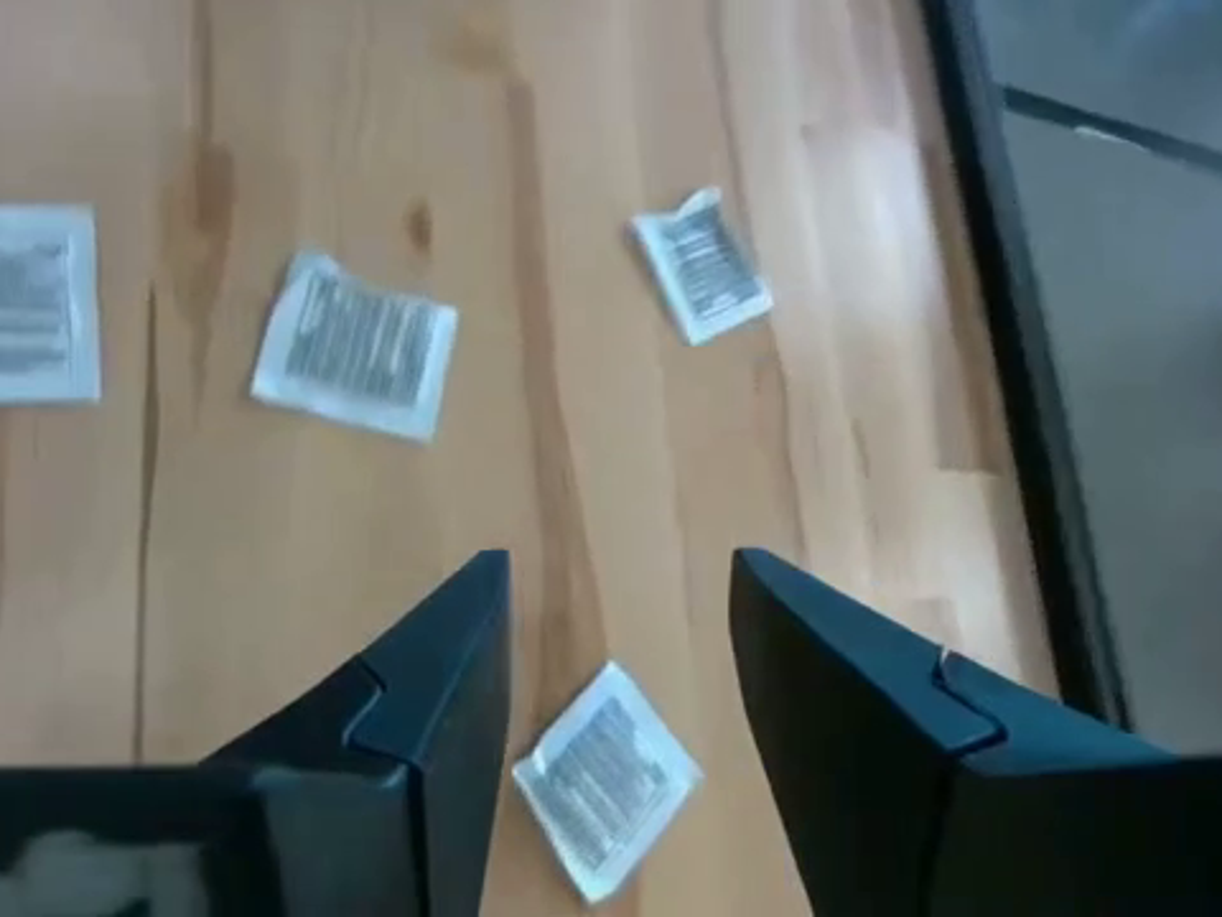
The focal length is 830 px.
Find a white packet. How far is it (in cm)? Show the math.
Pixel: (607, 775)
Endpoints: (552, 841), (661, 723)
Apparent span = sqrt((661 - 552)**2 + (841 - 723)**2) = 161 px
True span ~ 5.2 cm
Distance = focal length * true span / apparent span = 830 * 5.2 / 161 = 26.8 cm
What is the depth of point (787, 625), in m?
0.09
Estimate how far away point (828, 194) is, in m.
0.38
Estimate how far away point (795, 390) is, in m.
0.34
